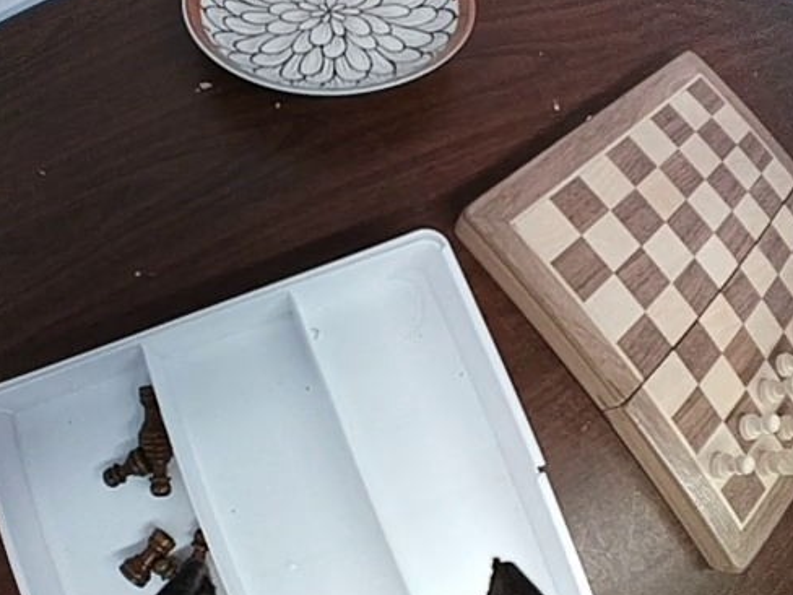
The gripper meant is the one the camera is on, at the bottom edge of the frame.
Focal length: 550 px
Input: How far is the board @ (662,243) laterally from where the fingertips are? Roughly is fine. Tell me briefly.
Output: 8 in to the right.
Input: Could you tell me the side and height adjustment to line the gripper up with the round patterned plate @ (319,2)? Roughly is fine. Answer in a sentence.
Output: It needs 1 in to the left and 6 in up.
Input: how far ahead of the gripper tips is the round patterned plate @ (319,2) along its axis
Roughly is fine. Tell me briefly.
Output: Around 14 in to go.
Input: What's the z-distance of the board @ (662,243) from the camera? Roughly is fine. Tell me briefly.
Output: Roughly 12 in from the viewpoint.
Input: I want to know the distance between the gripper fingertips and the white tray @ (358,470). Roughly is fine. Tell me briefly.
Output: 7 in in a straight line.
